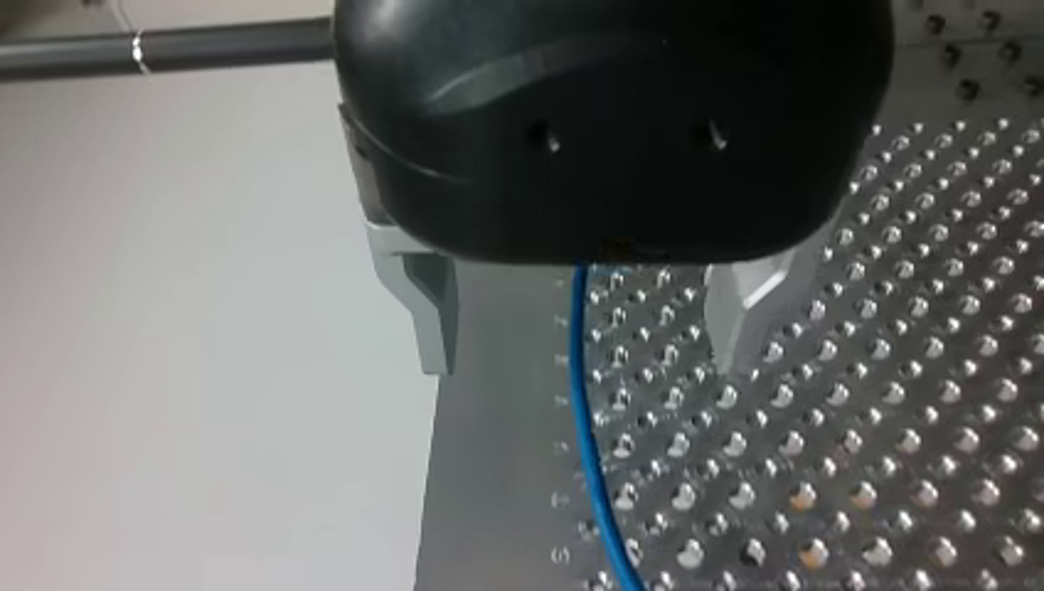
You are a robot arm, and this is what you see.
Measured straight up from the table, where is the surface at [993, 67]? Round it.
0 centimetres
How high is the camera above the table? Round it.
25 centimetres
